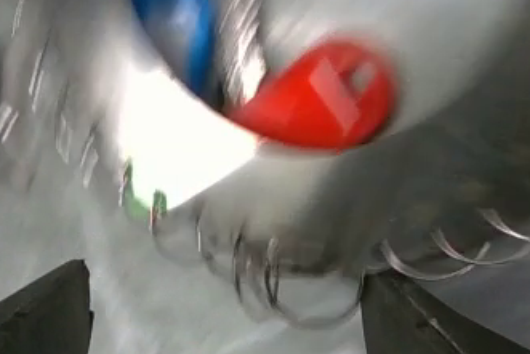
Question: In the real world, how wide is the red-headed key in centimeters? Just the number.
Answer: 3.0

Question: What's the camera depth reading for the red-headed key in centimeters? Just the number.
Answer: 13.2

